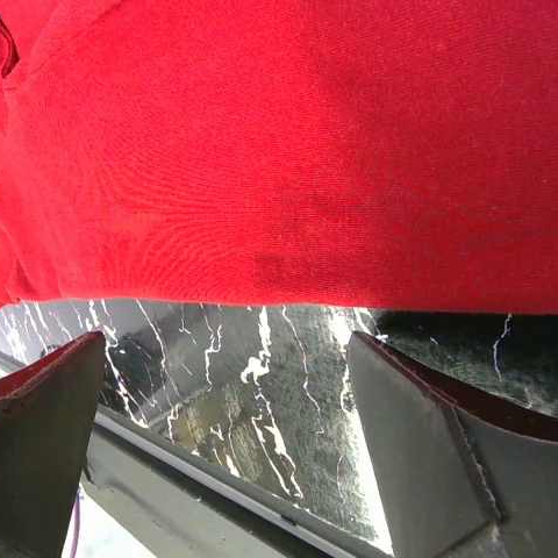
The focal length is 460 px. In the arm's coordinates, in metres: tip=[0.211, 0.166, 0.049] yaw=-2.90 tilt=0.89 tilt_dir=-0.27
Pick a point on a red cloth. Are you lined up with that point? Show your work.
Red cloth: pixel (386, 154)
Spot straight below the gripper: (286, 309)
Gap right in the picture ≈ 0.030 m
Gap up in the picture ≈ 0.060 m
Picture right, in the arm's axes = (cos(yaw), sin(yaw)) = (cos(-2.90), sin(-2.90)) = (-0.971, -0.239)
Picture up, in the arm's axes = (-sin(yaw), cos(yaw)) = (0.239, -0.971)
Move = gap right × picture right + gap up × picture up = 0.030 × (-0.971, -0.239) + 0.060 × (0.239, -0.971) = (-0.015, -0.065) m
Target = tip + move = (0.211, 0.166) + (-0.015, -0.065) = (0.196, 0.101) m
Length of the move = √((-0.015)² + (-0.065)²) = 0.067 m
Lined up (within 0.02 m)? 0.067 ≥ 0.02, so no
